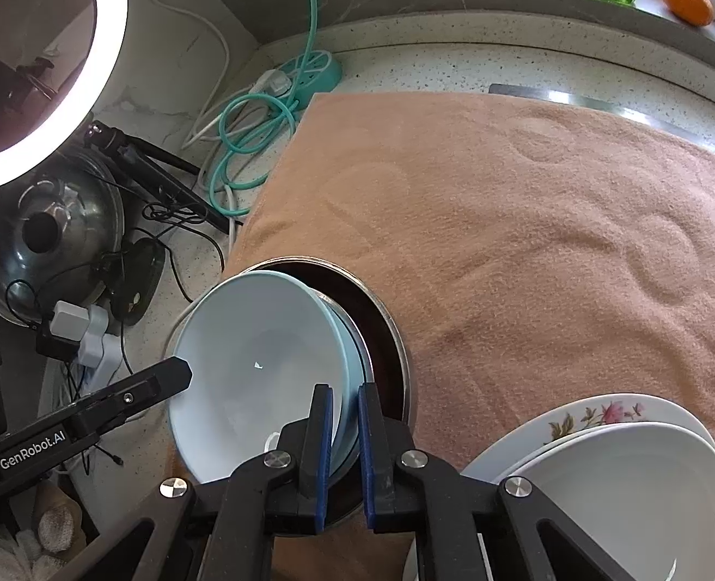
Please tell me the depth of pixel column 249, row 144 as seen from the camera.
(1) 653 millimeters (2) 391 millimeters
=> 2
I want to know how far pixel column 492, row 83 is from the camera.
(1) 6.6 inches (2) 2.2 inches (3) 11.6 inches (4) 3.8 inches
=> 3
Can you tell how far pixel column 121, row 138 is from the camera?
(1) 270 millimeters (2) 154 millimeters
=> 1
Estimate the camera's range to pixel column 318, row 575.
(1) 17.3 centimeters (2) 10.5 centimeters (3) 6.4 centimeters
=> 1
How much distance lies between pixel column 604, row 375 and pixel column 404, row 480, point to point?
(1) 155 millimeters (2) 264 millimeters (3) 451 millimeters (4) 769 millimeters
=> 1
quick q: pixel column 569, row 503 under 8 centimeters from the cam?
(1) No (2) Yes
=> 1
